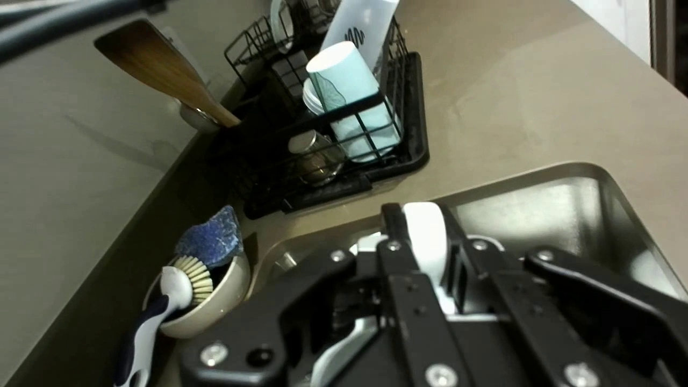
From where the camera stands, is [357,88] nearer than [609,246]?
No

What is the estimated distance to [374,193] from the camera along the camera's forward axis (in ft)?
1.653

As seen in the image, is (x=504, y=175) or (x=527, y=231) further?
(x=527, y=231)

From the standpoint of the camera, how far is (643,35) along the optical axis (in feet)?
3.784

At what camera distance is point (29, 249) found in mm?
413

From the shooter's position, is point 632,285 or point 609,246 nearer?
point 632,285

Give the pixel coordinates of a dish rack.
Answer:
[421, 135]

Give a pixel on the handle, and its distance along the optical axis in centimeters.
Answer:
(429,242), 14.3 centimeters

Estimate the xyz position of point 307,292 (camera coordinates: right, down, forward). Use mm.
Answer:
(-10, 26, 103)

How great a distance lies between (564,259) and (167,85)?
1.534 ft

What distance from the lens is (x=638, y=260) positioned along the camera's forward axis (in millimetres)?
332

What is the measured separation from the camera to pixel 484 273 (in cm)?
11.3

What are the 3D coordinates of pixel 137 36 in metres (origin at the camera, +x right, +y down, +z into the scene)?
(-0.215, -0.163, 0.406)

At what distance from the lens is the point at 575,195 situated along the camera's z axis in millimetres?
415

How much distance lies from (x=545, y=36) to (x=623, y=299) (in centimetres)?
61.0

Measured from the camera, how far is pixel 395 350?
0.277ft

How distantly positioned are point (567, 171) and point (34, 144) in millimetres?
577

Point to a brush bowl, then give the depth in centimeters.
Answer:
(214,300), 42.9 centimeters

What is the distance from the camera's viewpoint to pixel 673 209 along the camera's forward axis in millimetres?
308

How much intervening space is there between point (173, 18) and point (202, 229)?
0.441 m
